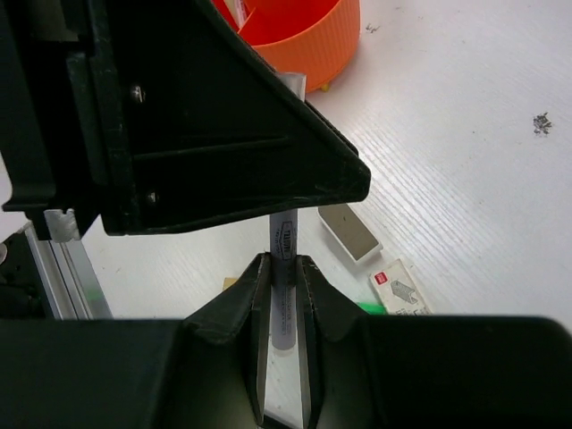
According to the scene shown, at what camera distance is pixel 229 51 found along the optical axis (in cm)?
9.4

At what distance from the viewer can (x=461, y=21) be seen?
35.8 cm

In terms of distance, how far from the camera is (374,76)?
36.8cm

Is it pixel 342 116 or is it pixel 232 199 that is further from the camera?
pixel 342 116

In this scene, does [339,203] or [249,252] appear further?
[249,252]

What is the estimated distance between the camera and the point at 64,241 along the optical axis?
8.6cm

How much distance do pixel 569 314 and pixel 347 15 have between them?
0.298 meters

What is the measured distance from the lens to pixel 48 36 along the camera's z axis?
0.249 feet

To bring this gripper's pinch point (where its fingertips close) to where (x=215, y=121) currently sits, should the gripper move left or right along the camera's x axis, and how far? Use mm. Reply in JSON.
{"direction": "left", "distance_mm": 20}

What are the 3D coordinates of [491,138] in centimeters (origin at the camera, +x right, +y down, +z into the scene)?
(18.7, -6.7, 31.4)

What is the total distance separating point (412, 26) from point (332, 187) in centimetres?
33.8

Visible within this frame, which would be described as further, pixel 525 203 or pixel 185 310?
pixel 185 310

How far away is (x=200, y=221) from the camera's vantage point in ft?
0.358

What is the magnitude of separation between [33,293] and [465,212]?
0.447 meters

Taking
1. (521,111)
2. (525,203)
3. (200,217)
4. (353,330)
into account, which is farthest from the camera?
(521,111)

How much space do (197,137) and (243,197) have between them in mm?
24

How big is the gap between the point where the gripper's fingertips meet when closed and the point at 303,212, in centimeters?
19.6

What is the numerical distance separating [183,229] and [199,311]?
29 millimetres

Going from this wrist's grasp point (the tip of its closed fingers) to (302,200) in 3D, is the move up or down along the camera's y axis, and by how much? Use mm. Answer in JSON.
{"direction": "up", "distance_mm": 25}

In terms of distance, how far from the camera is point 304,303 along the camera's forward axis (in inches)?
3.62

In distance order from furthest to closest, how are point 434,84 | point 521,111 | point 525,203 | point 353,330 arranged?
point 434,84, point 521,111, point 525,203, point 353,330

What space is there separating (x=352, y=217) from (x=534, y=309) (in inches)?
6.05

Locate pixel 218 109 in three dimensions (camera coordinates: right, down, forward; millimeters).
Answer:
(-18, -30, 101)

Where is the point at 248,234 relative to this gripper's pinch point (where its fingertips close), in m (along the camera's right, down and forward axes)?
(-0.034, 0.001, 0.203)

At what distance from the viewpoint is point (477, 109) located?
0.325m

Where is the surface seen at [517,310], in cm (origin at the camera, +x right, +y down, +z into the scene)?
(18.0, 7.5, 26.8)

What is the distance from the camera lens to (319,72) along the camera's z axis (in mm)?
338
